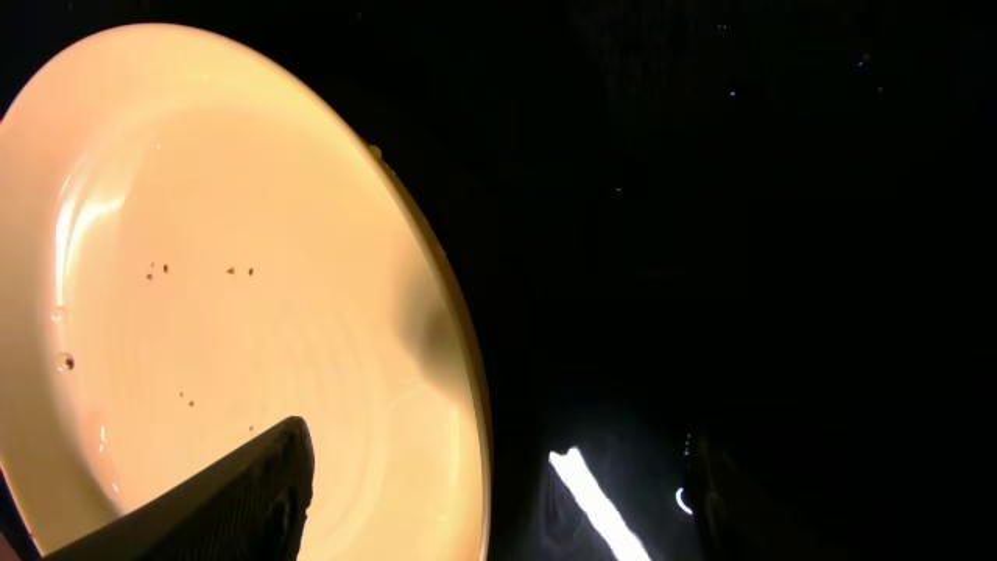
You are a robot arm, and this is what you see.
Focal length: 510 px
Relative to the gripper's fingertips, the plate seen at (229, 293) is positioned 7 cm to the left, 1 cm up and 4 cm forward.
